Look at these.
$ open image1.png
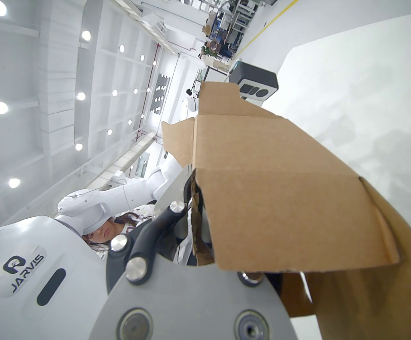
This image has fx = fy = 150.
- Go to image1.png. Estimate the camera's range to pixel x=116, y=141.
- 19.6 ft
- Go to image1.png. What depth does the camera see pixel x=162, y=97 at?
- 20.4 ft
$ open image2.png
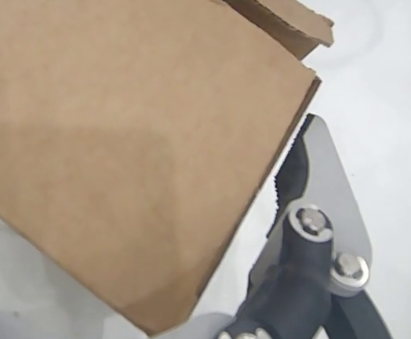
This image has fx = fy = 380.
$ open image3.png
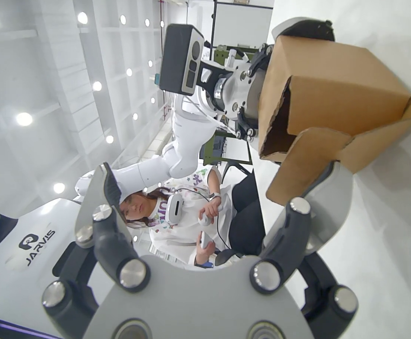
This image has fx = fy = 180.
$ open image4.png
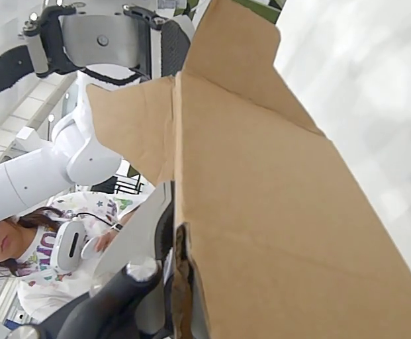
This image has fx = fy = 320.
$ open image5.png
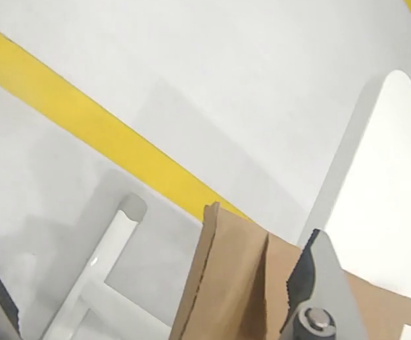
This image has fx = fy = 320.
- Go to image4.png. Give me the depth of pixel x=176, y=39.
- 0.7 ft
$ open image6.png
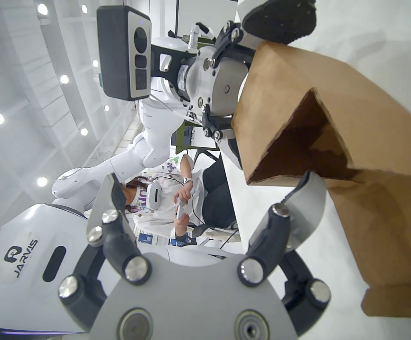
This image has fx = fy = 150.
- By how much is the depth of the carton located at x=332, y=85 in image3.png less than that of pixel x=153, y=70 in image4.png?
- 0.4 ft
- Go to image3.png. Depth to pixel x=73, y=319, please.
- 0.2 ft
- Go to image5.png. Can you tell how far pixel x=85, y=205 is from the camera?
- 2.3 ft
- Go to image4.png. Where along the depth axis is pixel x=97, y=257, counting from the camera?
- 3.1 ft
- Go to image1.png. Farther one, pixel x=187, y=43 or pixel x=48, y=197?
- pixel x=187, y=43
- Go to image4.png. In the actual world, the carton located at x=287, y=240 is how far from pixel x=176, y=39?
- 0.6 ft
